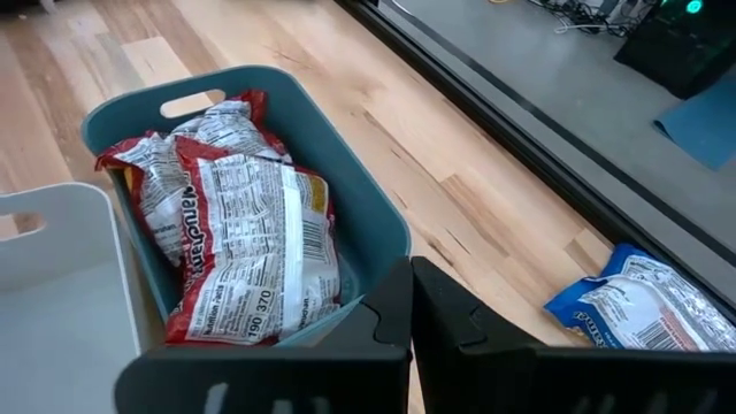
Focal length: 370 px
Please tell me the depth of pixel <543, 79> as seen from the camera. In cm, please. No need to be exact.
218 centimetres
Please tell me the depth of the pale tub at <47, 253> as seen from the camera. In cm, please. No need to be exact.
23 centimetres
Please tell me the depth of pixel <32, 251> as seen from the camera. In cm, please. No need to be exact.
23 centimetres
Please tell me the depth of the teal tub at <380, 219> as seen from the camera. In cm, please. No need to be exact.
25 centimetres
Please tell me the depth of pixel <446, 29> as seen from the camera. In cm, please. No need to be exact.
232 centimetres
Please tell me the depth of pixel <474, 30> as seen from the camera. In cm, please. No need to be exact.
237 centimetres
